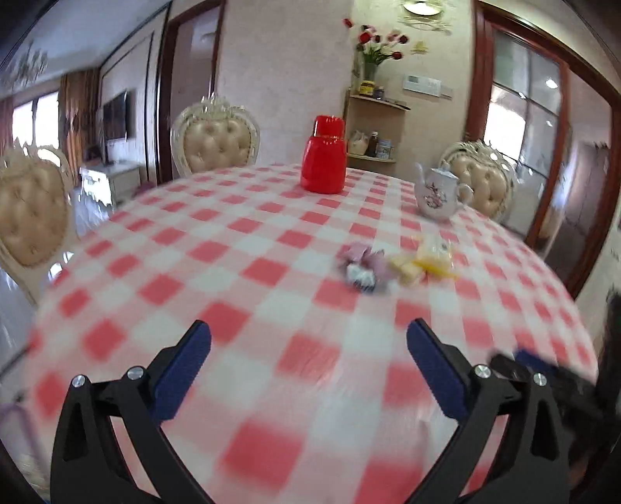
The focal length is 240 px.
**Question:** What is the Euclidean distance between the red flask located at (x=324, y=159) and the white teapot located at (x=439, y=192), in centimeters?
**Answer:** 33.3 centimeters

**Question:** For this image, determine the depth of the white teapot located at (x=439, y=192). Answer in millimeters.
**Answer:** 574 millimeters

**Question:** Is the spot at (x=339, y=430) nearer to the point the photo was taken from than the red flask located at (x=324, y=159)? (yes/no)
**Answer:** yes

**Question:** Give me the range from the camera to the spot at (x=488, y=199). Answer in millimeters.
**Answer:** 1077 millimeters

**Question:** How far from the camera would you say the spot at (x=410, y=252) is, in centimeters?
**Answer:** 45.0 centimeters

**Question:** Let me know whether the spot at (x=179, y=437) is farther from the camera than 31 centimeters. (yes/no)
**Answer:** no

